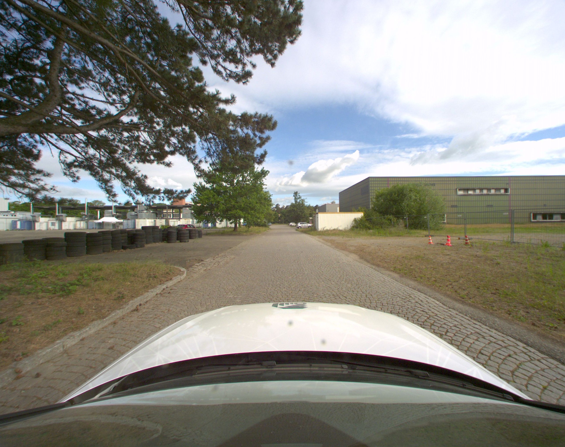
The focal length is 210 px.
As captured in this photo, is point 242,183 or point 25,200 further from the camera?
point 242,183

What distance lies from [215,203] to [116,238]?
43.3 feet

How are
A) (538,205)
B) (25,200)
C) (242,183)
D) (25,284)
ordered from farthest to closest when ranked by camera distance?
(538,205) → (242,183) → (25,200) → (25,284)

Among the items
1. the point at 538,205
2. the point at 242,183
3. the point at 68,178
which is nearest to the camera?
the point at 68,178

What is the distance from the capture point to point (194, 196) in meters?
28.7

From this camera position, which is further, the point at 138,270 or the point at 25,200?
the point at 25,200

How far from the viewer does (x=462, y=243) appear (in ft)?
40.2

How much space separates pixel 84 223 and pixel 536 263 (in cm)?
7674

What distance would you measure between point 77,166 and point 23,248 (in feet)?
14.6

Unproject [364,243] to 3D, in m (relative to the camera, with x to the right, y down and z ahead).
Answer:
(5.34, 1.45, 14.45)

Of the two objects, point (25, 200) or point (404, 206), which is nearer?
point (25, 200)

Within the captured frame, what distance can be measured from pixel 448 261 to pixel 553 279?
2800 mm

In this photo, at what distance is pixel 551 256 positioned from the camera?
319 inches

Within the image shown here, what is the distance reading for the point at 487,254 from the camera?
8560 millimetres

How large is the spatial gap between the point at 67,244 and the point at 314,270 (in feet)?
36.4

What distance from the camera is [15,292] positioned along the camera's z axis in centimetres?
361

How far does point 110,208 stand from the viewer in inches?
2628

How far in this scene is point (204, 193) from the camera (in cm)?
2413

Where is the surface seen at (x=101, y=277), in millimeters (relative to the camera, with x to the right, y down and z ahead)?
(-4156, 1216, 4759)

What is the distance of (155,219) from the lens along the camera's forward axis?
6307 cm

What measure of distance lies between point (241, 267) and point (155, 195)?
583 centimetres

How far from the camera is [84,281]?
4437 millimetres

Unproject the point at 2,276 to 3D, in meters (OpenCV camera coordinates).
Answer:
(-5.69, 1.07, 4.24)
